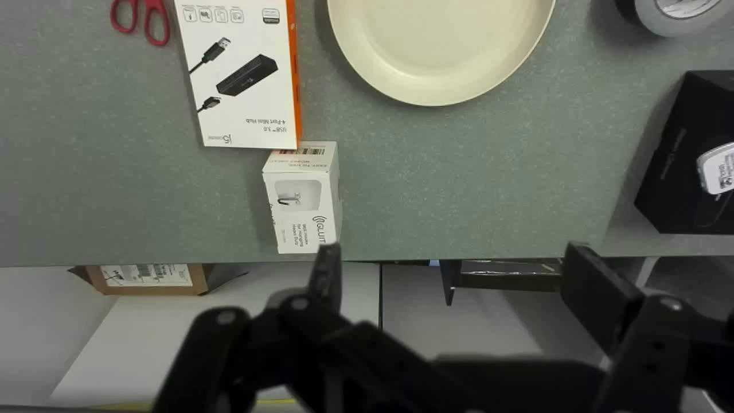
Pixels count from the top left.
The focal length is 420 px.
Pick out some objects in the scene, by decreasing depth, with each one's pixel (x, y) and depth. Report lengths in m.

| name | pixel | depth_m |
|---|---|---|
| brown cardboard box | [176, 279] | 0.985 |
| black box | [671, 195] | 0.574 |
| small white box | [301, 183] | 0.536 |
| beige plate | [428, 53] | 0.527 |
| black box | [261, 66] | 0.504 |
| white orange box | [241, 56] | 0.498 |

